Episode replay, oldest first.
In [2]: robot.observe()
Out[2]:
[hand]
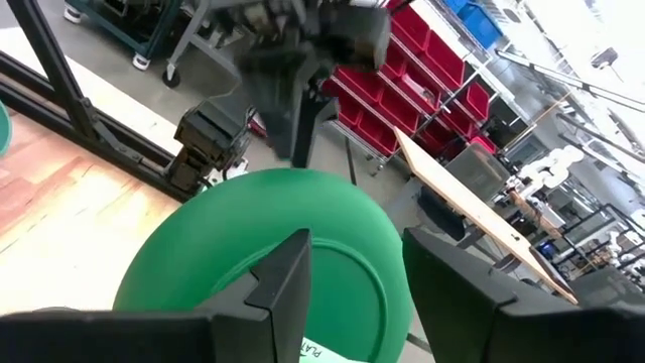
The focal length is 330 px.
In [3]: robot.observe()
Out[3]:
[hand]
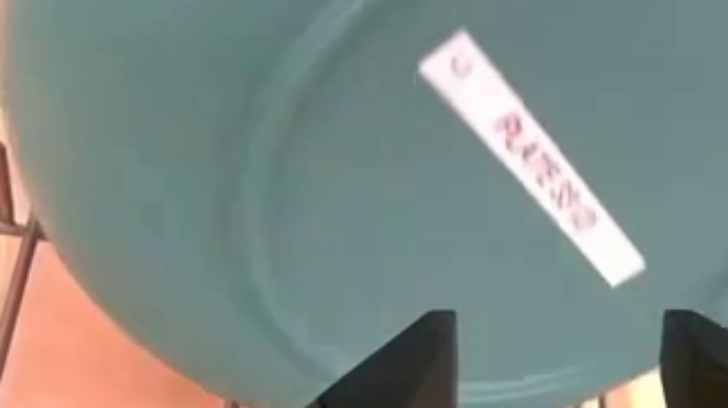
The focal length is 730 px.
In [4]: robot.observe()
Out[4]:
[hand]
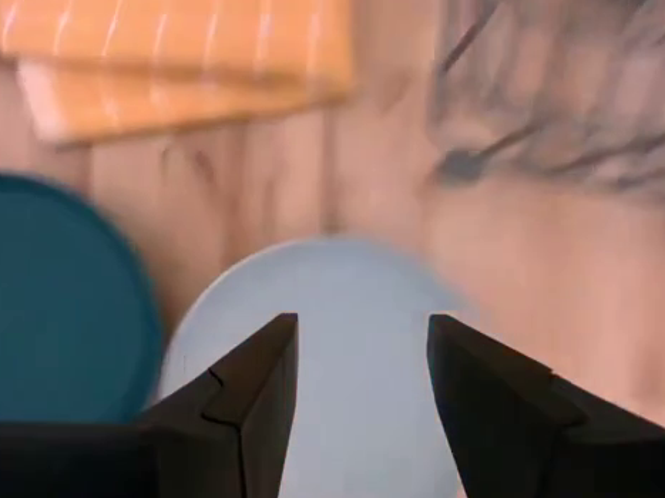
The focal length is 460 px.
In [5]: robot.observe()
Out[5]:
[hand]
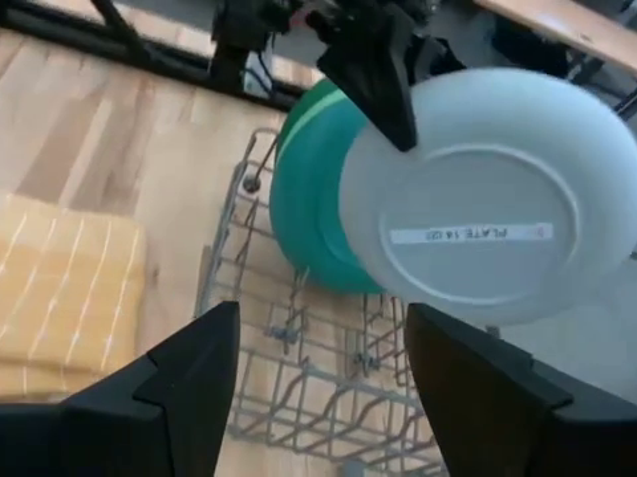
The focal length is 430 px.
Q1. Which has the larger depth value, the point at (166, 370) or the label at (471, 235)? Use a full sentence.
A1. As for the point at (166, 370) and the label at (471, 235), the farther away is the label at (471, 235).

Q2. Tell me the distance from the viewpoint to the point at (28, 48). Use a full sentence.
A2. The camera is separated from the point at (28, 48) by 0.62m.

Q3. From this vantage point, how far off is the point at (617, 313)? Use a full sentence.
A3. The z-distance from the camera to the point at (617, 313) is 2.28m.

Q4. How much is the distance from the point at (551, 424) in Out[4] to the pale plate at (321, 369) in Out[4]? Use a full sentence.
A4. In the real scene, the point at (551, 424) in Out[4] and the pale plate at (321, 369) in Out[4] are separated by 0.24m, point to point.

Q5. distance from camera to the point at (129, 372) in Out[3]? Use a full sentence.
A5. The distance between the lens and the point at (129, 372) in Out[3] is 0.27m.

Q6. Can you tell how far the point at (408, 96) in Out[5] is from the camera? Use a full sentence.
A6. Seen from the camera, the point at (408, 96) in Out[5] lies at a depth of 0.27m.

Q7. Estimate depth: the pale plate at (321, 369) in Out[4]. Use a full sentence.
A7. Looking through the camera, the pale plate at (321, 369) in Out[4] is about 0.30m away.

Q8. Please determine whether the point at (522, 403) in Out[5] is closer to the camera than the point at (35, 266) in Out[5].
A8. Yes.

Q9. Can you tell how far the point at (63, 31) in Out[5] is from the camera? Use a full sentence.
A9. Seen from the camera, the point at (63, 31) in Out[5] lies at a depth of 0.65m.

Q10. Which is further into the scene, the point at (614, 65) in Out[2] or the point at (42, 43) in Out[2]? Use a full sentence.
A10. Between the point at (42, 43) in Out[2] and the point at (614, 65) in Out[2], the one that lies farther from the camera is the point at (614, 65) in Out[2].

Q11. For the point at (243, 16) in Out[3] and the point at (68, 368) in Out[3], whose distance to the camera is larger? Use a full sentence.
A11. For the point at (243, 16) in Out[3] versus the point at (68, 368) in Out[3], the deeper object is the point at (68, 368) in Out[3].

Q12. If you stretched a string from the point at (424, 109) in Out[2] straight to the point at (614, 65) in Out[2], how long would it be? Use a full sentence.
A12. The straight-line distance between the point at (424, 109) in Out[2] and the point at (614, 65) in Out[2] is 2.48m.

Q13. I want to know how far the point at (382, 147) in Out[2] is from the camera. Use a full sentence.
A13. The distance between the lens and the point at (382, 147) in Out[2] is 3.63m.

